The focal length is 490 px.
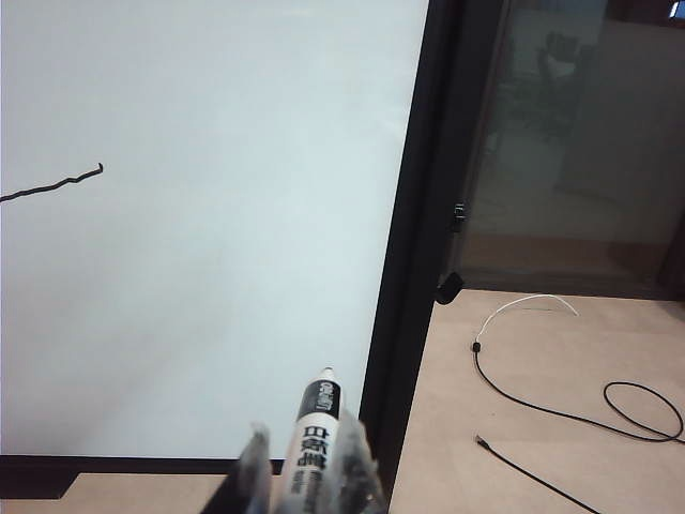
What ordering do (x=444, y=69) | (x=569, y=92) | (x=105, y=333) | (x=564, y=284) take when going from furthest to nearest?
1. (x=564, y=284)
2. (x=569, y=92)
3. (x=105, y=333)
4. (x=444, y=69)

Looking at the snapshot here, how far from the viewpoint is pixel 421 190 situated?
30.1 centimetres

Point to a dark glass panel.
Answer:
(578,139)

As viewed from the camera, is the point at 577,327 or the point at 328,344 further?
the point at 577,327

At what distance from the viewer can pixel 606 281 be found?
2.33 m

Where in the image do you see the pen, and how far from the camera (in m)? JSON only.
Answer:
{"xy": [317, 428], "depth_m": 0.103}

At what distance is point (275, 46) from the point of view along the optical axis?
0.27m

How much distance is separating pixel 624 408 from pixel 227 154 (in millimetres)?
1713

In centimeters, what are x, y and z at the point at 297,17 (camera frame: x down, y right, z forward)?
(-12.8, -2.8, 26.3)

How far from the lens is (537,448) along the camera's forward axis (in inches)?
53.74

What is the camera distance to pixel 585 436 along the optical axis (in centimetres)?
143.4

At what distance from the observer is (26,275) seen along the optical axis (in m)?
0.31

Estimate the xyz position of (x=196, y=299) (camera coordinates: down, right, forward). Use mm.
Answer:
(29, -102, 326)

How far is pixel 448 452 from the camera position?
51.50 inches

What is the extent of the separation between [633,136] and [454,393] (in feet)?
4.42

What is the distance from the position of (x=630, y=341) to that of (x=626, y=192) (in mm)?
643

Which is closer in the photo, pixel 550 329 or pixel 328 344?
pixel 328 344

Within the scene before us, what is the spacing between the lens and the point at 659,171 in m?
2.12

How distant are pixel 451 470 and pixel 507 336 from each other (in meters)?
0.79
